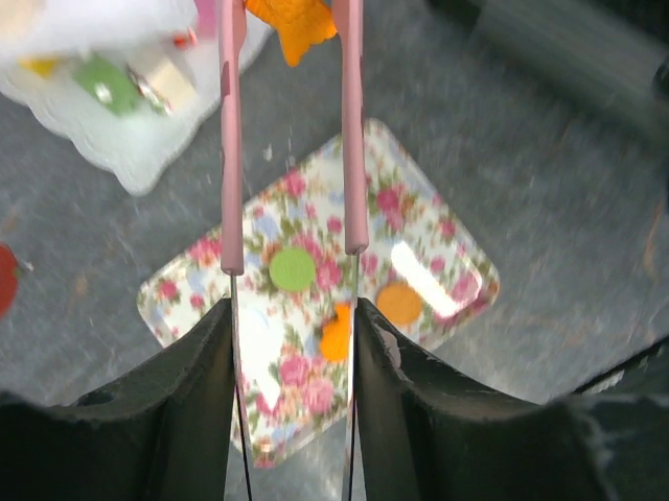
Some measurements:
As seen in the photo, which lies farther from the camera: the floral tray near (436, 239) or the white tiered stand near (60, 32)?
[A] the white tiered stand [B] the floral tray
B
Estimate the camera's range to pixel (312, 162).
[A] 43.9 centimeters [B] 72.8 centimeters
A
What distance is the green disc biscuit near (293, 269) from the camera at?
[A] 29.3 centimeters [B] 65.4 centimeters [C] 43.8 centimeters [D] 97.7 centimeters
C
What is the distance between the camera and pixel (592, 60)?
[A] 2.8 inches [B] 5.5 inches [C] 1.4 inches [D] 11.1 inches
D
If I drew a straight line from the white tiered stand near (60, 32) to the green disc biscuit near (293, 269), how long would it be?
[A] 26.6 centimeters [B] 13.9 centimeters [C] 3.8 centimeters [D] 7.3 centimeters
A
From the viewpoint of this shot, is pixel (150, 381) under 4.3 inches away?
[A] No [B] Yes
B
